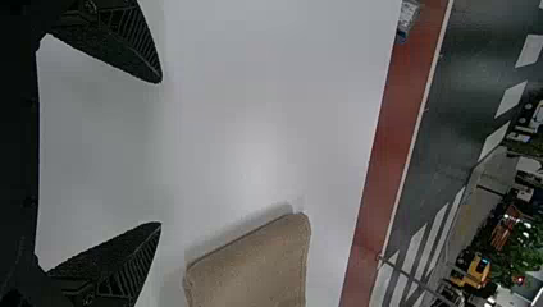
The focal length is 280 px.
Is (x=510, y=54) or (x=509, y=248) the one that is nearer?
(x=510, y=54)

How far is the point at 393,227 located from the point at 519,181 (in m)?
7.325

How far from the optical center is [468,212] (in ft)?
20.933

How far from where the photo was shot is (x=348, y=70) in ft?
1.209

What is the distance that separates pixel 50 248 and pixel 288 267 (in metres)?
0.292

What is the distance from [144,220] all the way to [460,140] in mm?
4793

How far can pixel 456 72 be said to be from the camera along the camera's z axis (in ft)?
9.908

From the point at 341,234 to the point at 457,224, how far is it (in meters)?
6.949

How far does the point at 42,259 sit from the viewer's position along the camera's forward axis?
0.672 feet

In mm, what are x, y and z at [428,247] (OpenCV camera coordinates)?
(2852, 1736, 5008)

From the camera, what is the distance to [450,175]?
4388 mm

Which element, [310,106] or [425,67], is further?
[425,67]

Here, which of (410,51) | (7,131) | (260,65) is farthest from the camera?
(410,51)

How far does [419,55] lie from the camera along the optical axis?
2.299 metres

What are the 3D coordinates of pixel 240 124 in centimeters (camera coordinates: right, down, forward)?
(-3.2, -2.8, 28.3)

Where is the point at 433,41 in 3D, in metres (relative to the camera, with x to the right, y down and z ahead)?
(1.411, -0.968, 2.397)

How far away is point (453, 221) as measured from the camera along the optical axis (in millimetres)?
5807

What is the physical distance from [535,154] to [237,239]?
907.5cm

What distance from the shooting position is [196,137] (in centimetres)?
25.5

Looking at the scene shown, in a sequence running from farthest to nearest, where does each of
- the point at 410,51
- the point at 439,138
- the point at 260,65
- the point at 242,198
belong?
the point at 439,138 > the point at 410,51 > the point at 242,198 > the point at 260,65

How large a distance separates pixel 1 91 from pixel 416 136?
3199 mm

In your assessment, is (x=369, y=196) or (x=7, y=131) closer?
(x=7, y=131)

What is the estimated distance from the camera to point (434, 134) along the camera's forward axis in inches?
127.05
